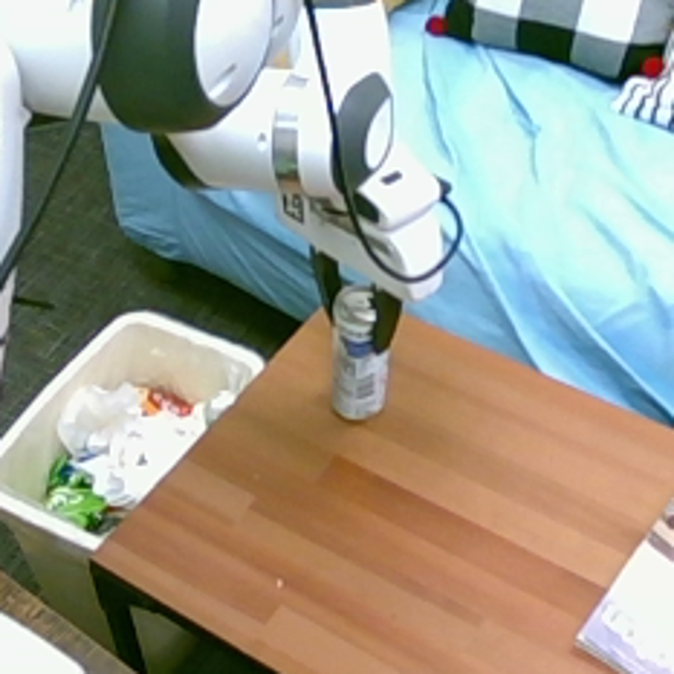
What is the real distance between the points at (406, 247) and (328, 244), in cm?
12.1
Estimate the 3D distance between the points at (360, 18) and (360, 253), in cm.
22.0
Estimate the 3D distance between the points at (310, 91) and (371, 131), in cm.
5.4
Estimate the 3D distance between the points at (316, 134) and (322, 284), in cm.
29.6
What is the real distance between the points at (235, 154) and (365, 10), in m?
0.15
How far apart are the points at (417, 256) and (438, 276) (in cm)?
3.6
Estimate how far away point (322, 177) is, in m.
0.86
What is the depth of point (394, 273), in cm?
99.8
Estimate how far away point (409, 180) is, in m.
0.97
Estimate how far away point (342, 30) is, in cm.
87.9
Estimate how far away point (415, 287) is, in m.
0.99
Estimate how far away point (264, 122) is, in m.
0.86
